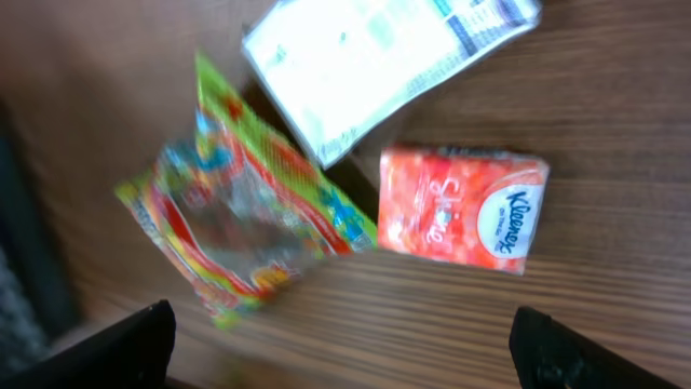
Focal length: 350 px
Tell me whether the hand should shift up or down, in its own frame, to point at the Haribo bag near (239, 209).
To aim directly at the Haribo bag near (239, 209), the end effector must shift, in its own frame, down.
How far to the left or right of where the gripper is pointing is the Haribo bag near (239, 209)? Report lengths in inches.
Roughly 2.5 in left for the Haribo bag near (239, 209).
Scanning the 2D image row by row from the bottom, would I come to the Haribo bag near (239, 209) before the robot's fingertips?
No.
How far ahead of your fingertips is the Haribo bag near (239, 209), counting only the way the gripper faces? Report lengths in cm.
The Haribo bag near (239, 209) is 12.0 cm ahead.
